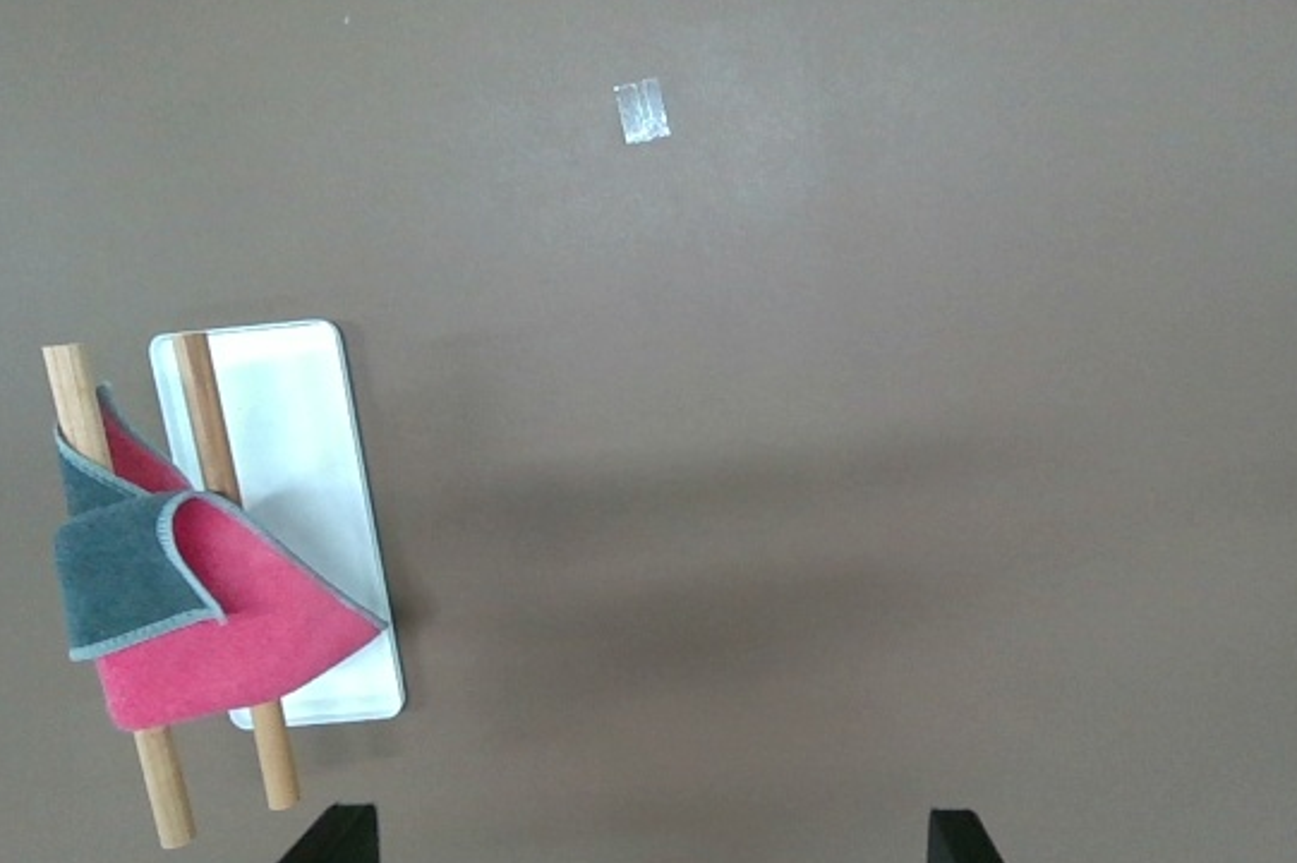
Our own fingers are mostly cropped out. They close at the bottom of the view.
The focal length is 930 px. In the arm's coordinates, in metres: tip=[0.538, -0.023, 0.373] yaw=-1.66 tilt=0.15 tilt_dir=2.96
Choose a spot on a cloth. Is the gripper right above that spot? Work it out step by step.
Cloth: pixel (195, 610)
Spot straight below the gripper: (708, 425)
Error right in the image: about -0.233 m
Error up in the image: about -0.055 m
Image right, in the arm's axes = (cos(yaw), sin(yaw)) = (cos(-1.66), sin(-1.66)) = (-0.089, -0.996)
Image up, in the arm's axes = (-sin(yaw), cos(yaw)) = (0.996, -0.089)
Move = error right * image right + error up * image up = -0.233 * (-0.089, -0.996) + (-0.055) * (0.996, -0.089) = (-0.034, 0.237) m
Goal = tip + move = (0.538, -0.023) + (-0.034, 0.237) = (0.504, 0.214) m
Length of the move = sqrt((-0.034)^2 + 0.237^2) = 0.239 m
Lined up (within 0.02 m)? 0.239 >= 0.02, so no
